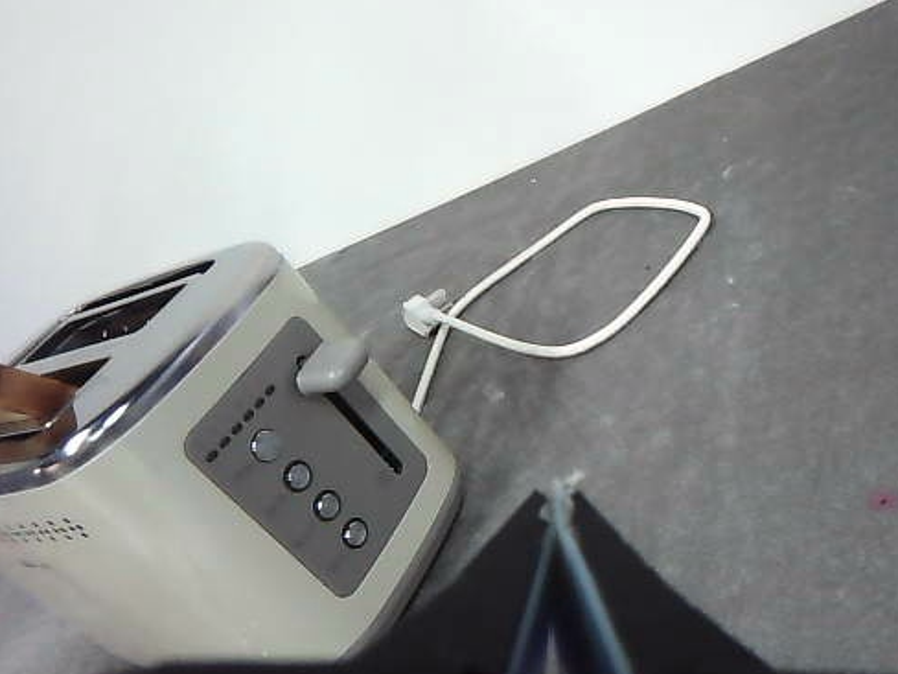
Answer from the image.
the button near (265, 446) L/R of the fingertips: left
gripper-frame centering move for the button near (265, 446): 5.1 inches to the left; 3.8 inches down
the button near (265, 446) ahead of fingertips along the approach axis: 7.9 inches
